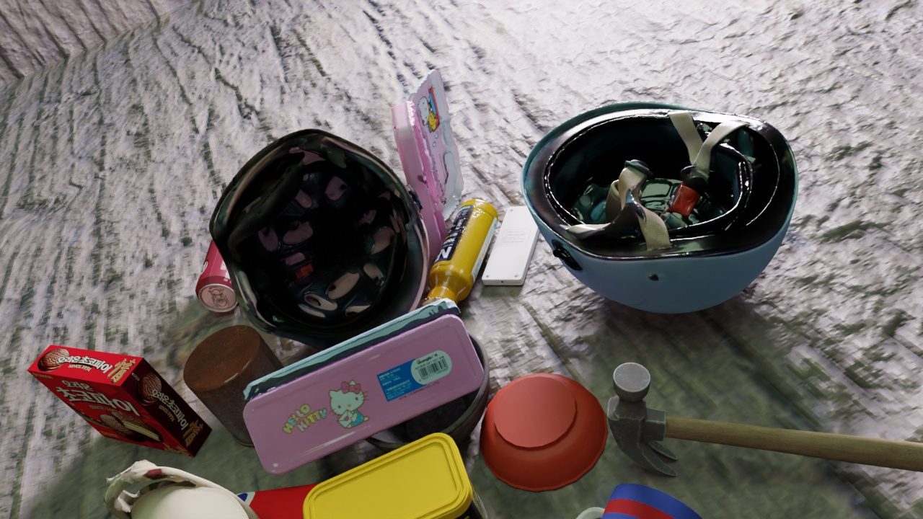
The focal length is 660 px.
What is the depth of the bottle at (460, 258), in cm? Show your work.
Opposite edges: (482, 200), (442, 298)
Physical span ≈ 12.8 cm
Span in the image = √((482 - 442)² + (298 - 200)²) = 106 px
Depth = focal length · physical span / span in the image = 660 · 12.8 / 106 = 79.7 cm
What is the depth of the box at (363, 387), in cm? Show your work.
Opposite edges: (251, 435), (471, 340)
Physical span ≈ 22.6 cm
Span in the image = √((471 - 251)² + (435 - 340)²) = 240 px
Depth = focal length · physical span / span in the image = 660 · 22.6 / 240 = 62.2 cm
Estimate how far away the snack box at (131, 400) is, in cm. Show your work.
Opposite edges: (64, 346), (191, 456)
Physical span ≈ 18.6 cm
Span in the image = √((191 - 64)² + (456 - 346)²) = 168 px
Depth = focal length · physical span / span in the image = 660 · 18.6 / 168 = 73.1 cm
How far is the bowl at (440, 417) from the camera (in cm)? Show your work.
Opposite edges: (376, 448), (481, 343)
Physical span ≈ 14.5 cm
Span in the image = √((481 - 376)² + (448 - 343)²) = 148 px
Depth = focal length · physical span / span in the image = 660 · 14.5 / 148 = 64.7 cm
